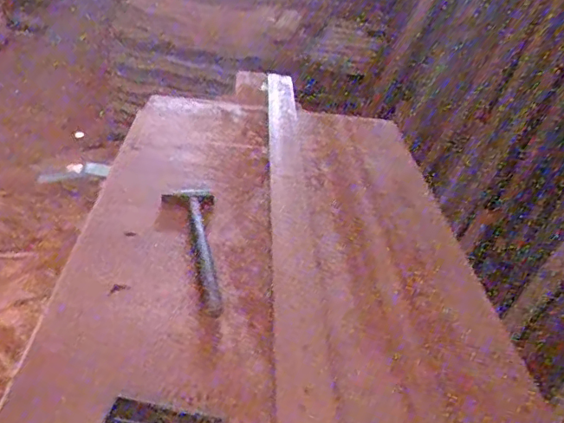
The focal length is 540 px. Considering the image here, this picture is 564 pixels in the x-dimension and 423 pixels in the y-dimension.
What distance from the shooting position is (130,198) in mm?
1091

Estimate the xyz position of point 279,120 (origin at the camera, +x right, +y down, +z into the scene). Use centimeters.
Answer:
(-0.8, -28.3, 166.8)

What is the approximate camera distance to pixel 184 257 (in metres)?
0.911

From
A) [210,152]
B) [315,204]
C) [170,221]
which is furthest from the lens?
[210,152]

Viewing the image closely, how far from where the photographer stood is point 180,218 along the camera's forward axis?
40.35 inches

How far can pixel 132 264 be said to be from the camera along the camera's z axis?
880mm

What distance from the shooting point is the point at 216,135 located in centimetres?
136.5

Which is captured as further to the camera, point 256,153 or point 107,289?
point 256,153

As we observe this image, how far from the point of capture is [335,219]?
3.481ft

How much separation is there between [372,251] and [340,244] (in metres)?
0.066

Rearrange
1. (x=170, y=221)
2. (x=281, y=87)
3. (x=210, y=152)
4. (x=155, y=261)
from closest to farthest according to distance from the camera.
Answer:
(x=155, y=261)
(x=170, y=221)
(x=210, y=152)
(x=281, y=87)

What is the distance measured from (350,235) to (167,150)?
520 mm

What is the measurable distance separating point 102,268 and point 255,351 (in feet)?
0.965

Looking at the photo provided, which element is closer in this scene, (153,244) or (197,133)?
(153,244)

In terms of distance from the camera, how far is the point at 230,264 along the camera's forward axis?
90.8 centimetres

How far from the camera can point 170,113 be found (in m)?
1.491

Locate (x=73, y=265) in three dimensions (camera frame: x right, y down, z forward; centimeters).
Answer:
(-33.1, 8.6, 85.4)

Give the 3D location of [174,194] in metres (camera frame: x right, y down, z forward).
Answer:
(-0.213, -0.034, 1.069)

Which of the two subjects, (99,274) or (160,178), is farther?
(160,178)

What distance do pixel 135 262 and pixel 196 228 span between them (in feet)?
0.442

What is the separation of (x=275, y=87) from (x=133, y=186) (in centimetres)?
77.7

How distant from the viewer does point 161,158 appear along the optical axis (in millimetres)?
1274

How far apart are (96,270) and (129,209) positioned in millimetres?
213
